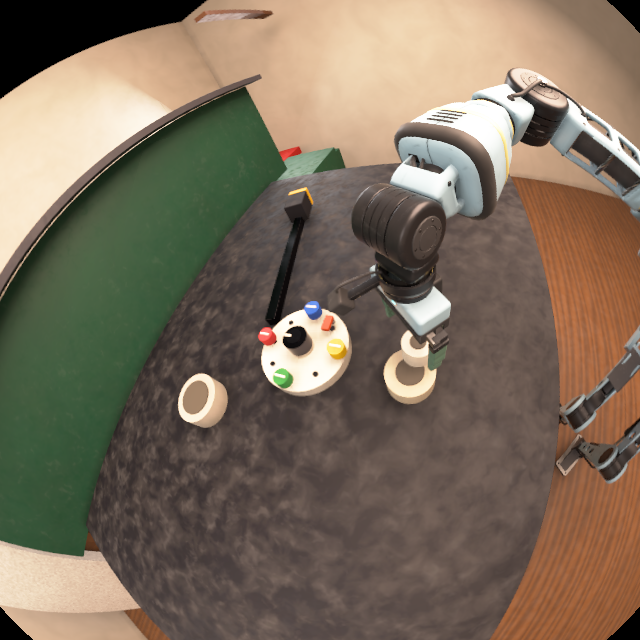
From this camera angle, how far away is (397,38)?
1119 millimetres

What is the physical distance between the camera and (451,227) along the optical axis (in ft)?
2.157

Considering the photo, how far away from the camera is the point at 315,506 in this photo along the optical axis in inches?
15.46

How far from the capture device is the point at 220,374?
0.647 m

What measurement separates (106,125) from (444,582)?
9.225ft

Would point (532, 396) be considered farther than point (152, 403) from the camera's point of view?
No

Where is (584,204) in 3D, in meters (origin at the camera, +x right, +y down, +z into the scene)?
(2.405, -1.050, 1.289)

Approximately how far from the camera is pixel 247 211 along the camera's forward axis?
3.854ft

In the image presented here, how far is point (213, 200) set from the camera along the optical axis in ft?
3.269

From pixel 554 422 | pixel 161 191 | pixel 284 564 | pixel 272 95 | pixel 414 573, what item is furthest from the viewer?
pixel 272 95

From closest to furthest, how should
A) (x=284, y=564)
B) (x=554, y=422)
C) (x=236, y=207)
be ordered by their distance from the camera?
(x=554, y=422) < (x=284, y=564) < (x=236, y=207)

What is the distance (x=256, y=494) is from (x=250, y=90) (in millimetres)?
3174

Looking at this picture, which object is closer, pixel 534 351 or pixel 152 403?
pixel 534 351

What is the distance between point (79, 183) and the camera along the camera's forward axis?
16.81 inches

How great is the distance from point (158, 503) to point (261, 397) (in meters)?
0.442

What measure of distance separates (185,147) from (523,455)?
1.400m

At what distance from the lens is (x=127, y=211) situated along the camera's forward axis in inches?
26.20

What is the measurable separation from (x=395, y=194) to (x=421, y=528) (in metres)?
0.483

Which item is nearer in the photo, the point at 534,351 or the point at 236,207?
the point at 534,351

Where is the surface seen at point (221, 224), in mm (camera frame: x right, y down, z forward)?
(-447, -434, 1064)

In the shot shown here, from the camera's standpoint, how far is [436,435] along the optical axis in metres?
0.397

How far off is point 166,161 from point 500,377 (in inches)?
48.51

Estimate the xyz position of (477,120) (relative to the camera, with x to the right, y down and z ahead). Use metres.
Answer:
(0.145, -0.184, 0.157)
